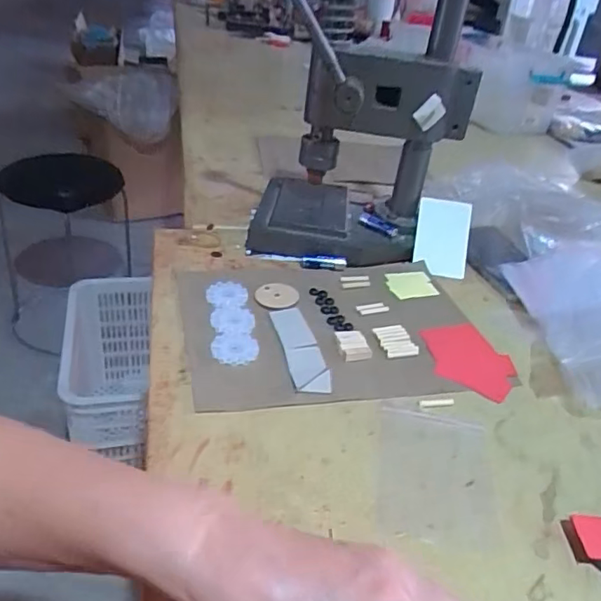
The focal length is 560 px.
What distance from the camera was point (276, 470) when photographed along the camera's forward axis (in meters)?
0.377

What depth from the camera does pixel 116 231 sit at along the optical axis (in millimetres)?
2091

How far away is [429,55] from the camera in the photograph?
0.610 metres

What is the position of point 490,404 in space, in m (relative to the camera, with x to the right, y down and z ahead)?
(0.156, 0.086, 0.460)

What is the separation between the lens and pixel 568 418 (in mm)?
460

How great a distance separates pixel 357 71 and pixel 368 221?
168mm

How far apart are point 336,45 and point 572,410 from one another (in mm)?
432

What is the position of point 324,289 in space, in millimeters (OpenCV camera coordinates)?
(24, -11, 576)

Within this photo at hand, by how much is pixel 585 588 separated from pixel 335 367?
23.1cm

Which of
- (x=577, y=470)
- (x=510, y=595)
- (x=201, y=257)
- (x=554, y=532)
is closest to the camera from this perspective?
(x=510, y=595)

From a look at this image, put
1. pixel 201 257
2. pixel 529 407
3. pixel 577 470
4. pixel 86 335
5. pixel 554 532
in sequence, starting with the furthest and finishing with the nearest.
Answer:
pixel 86 335 → pixel 201 257 → pixel 529 407 → pixel 577 470 → pixel 554 532

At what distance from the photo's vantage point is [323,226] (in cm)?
64.2

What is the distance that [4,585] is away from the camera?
39.45 inches

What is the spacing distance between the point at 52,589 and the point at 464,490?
0.928m

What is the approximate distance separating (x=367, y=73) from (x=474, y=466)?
402mm

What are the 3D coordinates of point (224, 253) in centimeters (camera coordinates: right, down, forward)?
(-8.3, -5.2, 61.9)

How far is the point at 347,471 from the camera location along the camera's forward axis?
0.386 metres

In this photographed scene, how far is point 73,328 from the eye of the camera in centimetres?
139.8

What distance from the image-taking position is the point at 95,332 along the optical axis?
1417 mm

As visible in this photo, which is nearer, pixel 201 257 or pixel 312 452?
pixel 312 452

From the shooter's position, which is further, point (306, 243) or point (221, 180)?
point (221, 180)

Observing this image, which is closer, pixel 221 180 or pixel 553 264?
pixel 553 264

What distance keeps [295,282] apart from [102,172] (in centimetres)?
97.5
